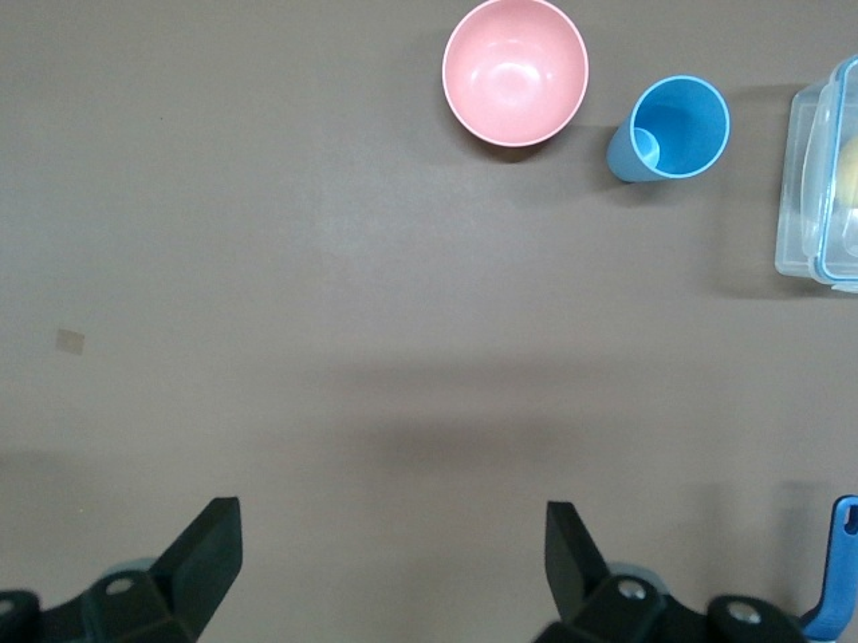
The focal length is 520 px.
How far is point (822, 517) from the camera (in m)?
0.575
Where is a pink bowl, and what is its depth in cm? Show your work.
Location: (515, 71)
Edge pixels: (443, 73), (587, 73)
Size in pixels = 587 − 443 = 144 px
True size ≈ 13.6 cm
Depth = focal length × true size / size in pixels = 520 × 13.6 / 144 = 49.1 cm
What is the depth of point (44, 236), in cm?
55.4
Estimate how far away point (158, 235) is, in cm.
55.2
